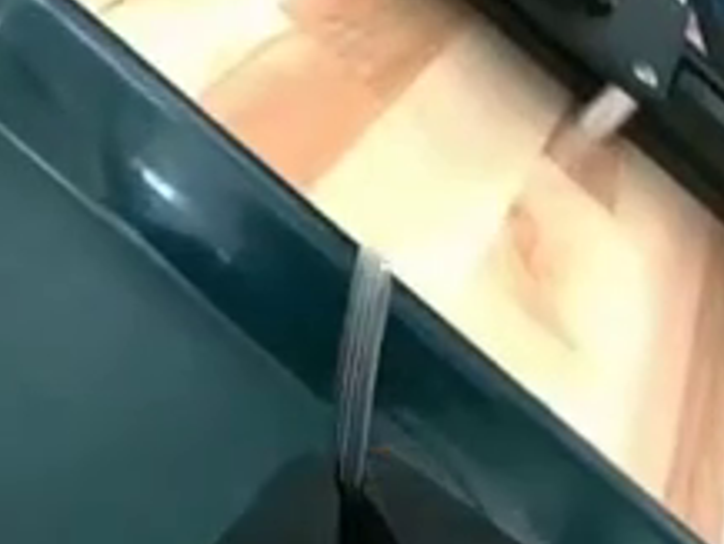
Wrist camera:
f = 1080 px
Relative to the camera, the point at (712, 328) sits at a depth of 34 cm.
The real-world distance between the point at (712, 328) and the point at (678, 278) is approximately 2 cm.
The distance from the camera to the point at (265, 462) is 19 cm.
In this image, the depth of the point at (538, 432) is roughly 21 cm.
Of the point at (355, 141) and the point at (678, 278), the lower depth value goes to the point at (355, 141).
Measured point to point, the point at (355, 141) and the point at (125, 68) are 9 cm apart.
The camera is separated from the point at (582, 515) by 21 cm.
